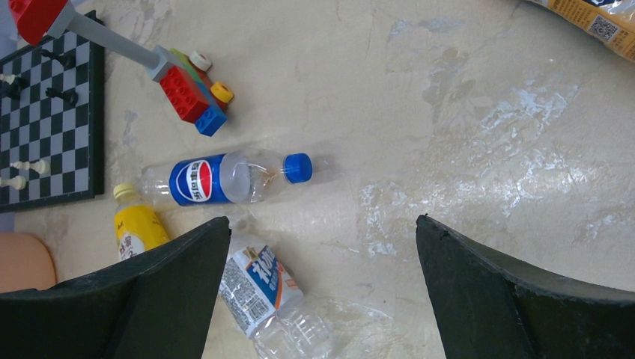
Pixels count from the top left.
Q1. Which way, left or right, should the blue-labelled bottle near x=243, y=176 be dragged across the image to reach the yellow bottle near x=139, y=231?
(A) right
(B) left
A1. B

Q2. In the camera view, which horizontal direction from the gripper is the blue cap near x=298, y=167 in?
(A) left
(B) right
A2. A

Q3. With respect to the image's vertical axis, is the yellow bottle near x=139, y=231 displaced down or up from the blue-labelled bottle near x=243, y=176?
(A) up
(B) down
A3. B

